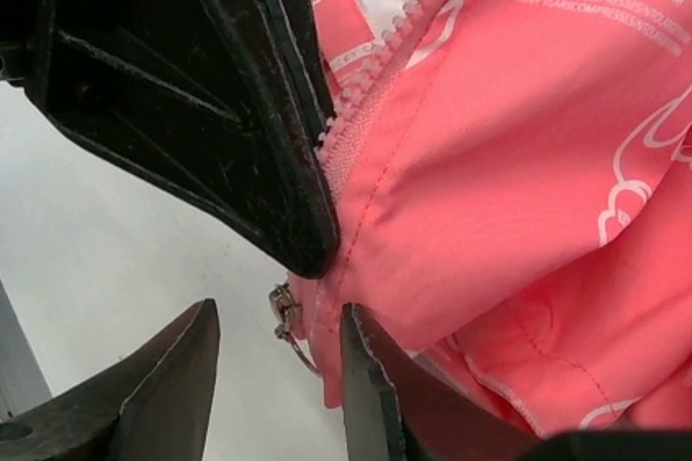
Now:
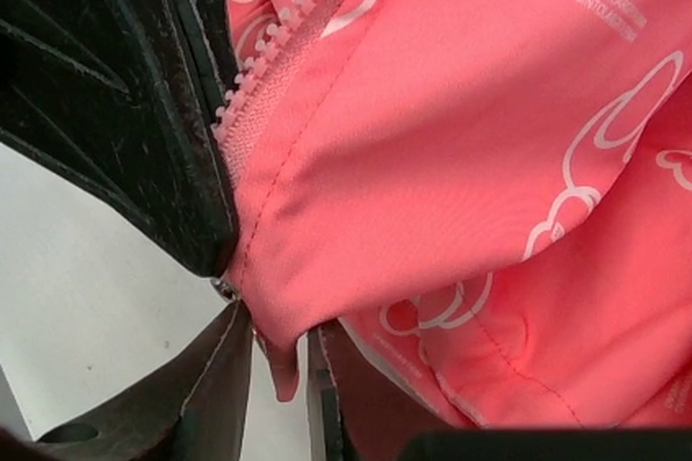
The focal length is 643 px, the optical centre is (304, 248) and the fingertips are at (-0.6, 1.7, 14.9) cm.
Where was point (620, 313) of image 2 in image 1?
[641, 296]
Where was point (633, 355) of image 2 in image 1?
[655, 332]
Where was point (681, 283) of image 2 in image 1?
out of view
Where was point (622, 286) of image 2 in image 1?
[642, 272]
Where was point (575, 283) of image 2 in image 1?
[597, 271]
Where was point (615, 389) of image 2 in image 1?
[638, 363]
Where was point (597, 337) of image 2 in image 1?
[620, 318]
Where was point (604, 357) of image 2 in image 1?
[626, 335]
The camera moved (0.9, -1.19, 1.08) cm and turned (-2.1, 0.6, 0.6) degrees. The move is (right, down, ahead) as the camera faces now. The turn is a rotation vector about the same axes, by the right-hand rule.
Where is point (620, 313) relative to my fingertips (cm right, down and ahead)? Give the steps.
Same point in image 1: (641, 296)
Lens distortion: small
Without the rotation = (641, 296) rotated by (2.1, -0.6, -0.6) degrees = (632, 269)
Parallax in y = 269 − 313 = -44 px
Pixels from centre = 269 − 248 = 21 px
Depth = (focal length × move down − pixels from centre × move ahead) ÷ parallax = (643 × (-1.19) − 21 × 1.08) ÷ (-44) = (-765.17 − 22.68) ÷ (-44) = -787.85 ÷ (-44) = 17.9 cm
Right of the camera = (x − centre x) × depth ÷ focal length = (620 − 304) × 17.9 ÷ 643 = 8.8 cm
Down from the camera = (y − centre y) × depth ÷ focal length = (313 − 248) × 17.9 ÷ 643 = 1.8 cm
Offset = (right, down, depth) − fingertips = (8.8, 1.8, 17.9) − (-0.6, 1.7, 14.9) = (9.4, 0.1, 3.0) cm
Between the fingers? no
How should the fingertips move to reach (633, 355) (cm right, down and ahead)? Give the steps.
Same point in image 1: (655, 332)
Lens distortion: small
Without the rotation = (655, 332) rotated by (2.1, -0.6, -0.6) degrees = (646, 304)
Parallax in y = 304 − 355 = -51 px
Pixels from centre = 304 − 248 = 56 px
Depth = (focal length × move down − pixels from centre × move ahead) ÷ parallax = (643 × (-1.19) − 56 × 1.08) ÷ (-51) = (-765.17 − 60.48) ÷ (-51) = -825.65 ÷ (-51) = 16.2 cm
Right of the camera = (x − centre x) × depth ÷ focal length = (633 − 304) × 16.2 ÷ 643 = 8.3 cm
Down from the camera = (y − centre y) × depth ÷ focal length = (355 − 248) × 16.2 ÷ 643 = 2.7 cm
Offset = (right, down, depth) − fingertips = (8.3, 2.7, 16.2) − (-0.6, 1.7, 14.9) = (8.9, 1.0, 1.3) cm
Between the fingers? no
